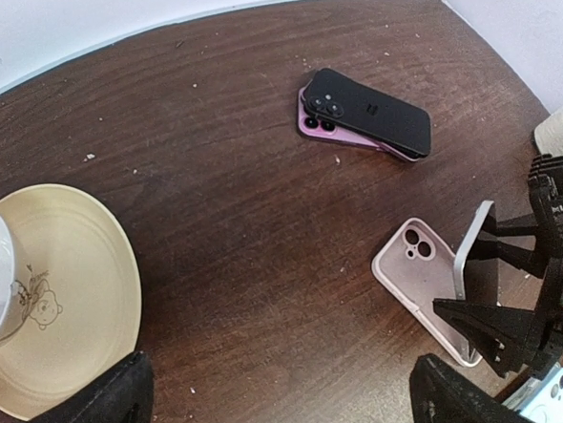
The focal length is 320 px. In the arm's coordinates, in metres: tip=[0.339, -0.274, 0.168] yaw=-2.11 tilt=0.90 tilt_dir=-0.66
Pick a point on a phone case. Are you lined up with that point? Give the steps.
Phone case: pixel (414, 264)
Spot straight below the gripper: (253, 366)
Error right in the image ≈ 0.150 m
Error up in the image ≈ 0.088 m
Image right, in the arm's axes = (cos(yaw), sin(yaw)) = (cos(-2.11), sin(-2.11)) = (-0.513, -0.858)
Image up, in the arm's axes = (-sin(yaw), cos(yaw)) = (0.858, -0.513)
Move = error right × image right + error up × image up = 0.150 × (-0.513, -0.858) + 0.088 × (0.858, -0.513) = (-0.001, -0.174) m
Goal = tip + move = (0.339, -0.274) + (-0.001, -0.174) = (0.338, -0.448) m
Length of the move = √((-0.001)² + (-0.174)²) = 0.174 m
Lined up (within 0.02 m)? 0.174 ≥ 0.02, so no
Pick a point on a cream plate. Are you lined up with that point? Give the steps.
Cream plate: pixel (81, 327)
Spot straight below the gripper: (253, 366)
Error right in the image ≈ -0.142 m
Error up in the image ≈ 0.017 m
Image right, in the arm's axes = (cos(yaw), sin(yaw)) = (cos(-2.11), sin(-2.11)) = (-0.513, -0.858)
Image up, in the arm's axes = (-sin(yaw), cos(yaw)) = (0.858, -0.513)
Move = error right × image right + error up × image up = -0.142 × (-0.513, -0.858) + 0.017 × (0.858, -0.513) = (0.087, 0.113) m
Goal = tip + move = (0.339, -0.274) + (0.087, 0.113) = (0.426, -0.161) m
Length of the move = √(0.087² + 0.113²) = 0.143 m
Lined up (within 0.02 m)? 0.143 ≥ 0.02, so no
